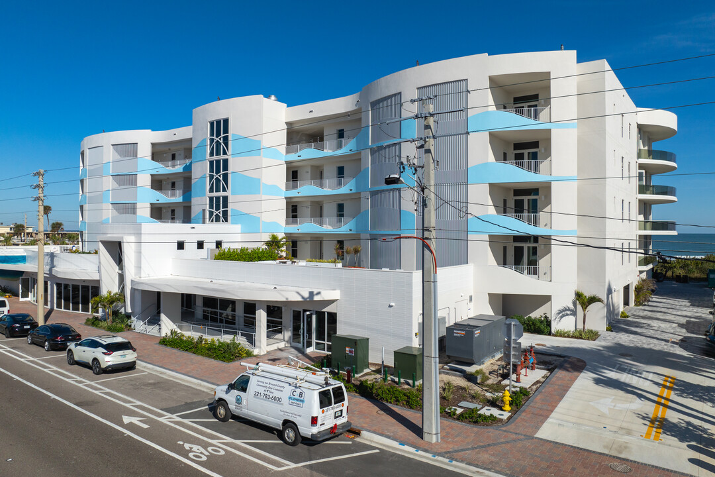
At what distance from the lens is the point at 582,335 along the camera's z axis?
25.6m

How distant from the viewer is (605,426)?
1371cm

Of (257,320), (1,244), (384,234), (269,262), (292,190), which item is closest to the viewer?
(257,320)

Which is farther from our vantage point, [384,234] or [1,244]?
[1,244]

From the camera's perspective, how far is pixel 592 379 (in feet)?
59.7

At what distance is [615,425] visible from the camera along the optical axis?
13.8 meters

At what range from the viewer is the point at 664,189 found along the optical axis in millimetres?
41781

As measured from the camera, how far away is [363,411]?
1502 centimetres

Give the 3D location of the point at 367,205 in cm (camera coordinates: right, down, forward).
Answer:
(78, -256, 3484)

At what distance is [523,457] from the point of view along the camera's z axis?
11727 mm

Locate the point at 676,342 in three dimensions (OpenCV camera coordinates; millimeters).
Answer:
(16806, 5497, 24031)

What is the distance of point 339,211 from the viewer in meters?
40.2

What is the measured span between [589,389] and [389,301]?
857 centimetres

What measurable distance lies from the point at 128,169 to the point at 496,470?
172 ft

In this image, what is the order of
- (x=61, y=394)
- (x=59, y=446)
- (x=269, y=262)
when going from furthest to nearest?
1. (x=269, y=262)
2. (x=61, y=394)
3. (x=59, y=446)

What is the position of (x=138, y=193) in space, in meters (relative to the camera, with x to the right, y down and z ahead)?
(-24.65, -5.09, 51.19)

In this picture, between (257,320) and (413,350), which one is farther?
(257,320)

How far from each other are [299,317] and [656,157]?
117 feet

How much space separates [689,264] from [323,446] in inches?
2429

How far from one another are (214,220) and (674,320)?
36746 mm

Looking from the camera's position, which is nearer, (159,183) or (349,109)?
(349,109)

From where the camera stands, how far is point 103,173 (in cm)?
5303

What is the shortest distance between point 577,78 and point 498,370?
755 inches
